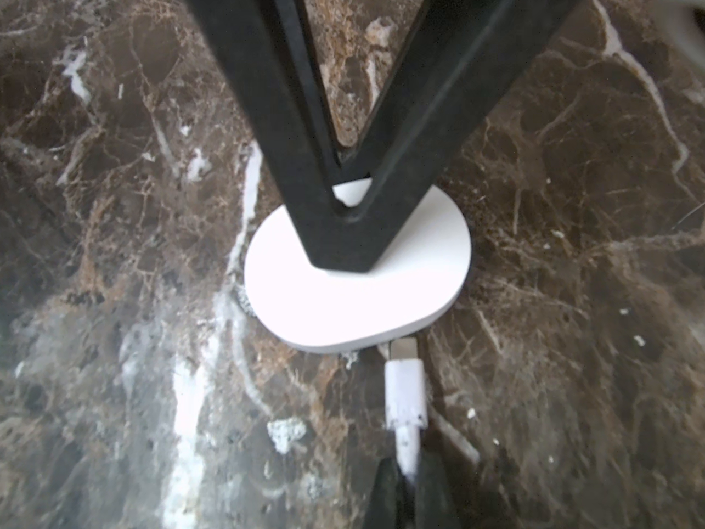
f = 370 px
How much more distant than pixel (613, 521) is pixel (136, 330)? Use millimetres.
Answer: approximately 36 millimeters
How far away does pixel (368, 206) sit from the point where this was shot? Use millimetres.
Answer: approximately 79 millimeters
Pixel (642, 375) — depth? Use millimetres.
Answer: approximately 99 millimeters
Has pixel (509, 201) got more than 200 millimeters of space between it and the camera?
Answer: no
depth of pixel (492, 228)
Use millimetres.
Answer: approximately 122 millimeters
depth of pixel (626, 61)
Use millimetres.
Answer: approximately 142 millimeters
